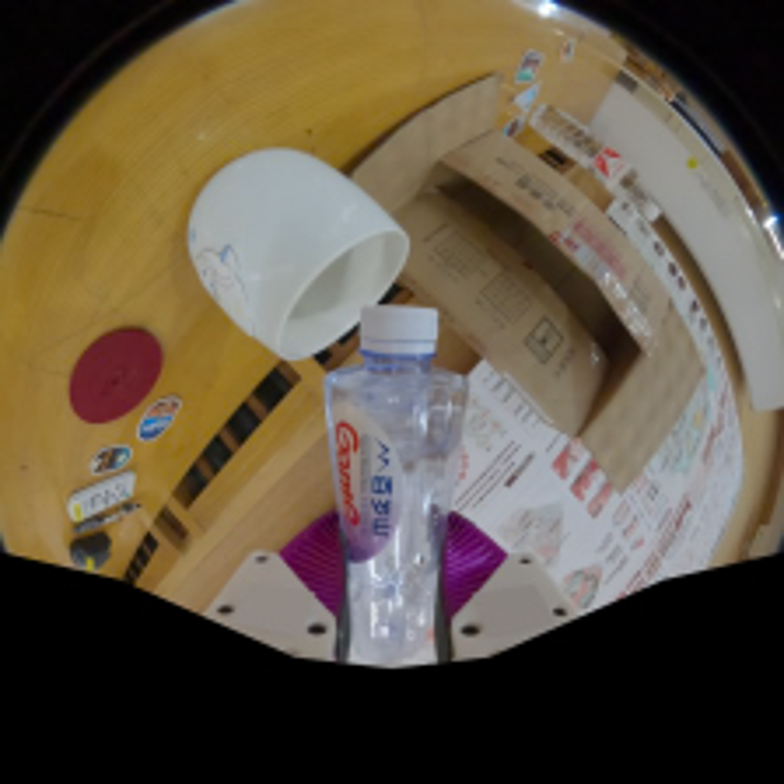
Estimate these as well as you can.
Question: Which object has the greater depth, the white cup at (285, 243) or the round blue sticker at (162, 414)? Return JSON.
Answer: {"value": "round blue sticker"}

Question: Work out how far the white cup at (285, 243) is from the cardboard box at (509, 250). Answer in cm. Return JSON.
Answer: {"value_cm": 27.2}

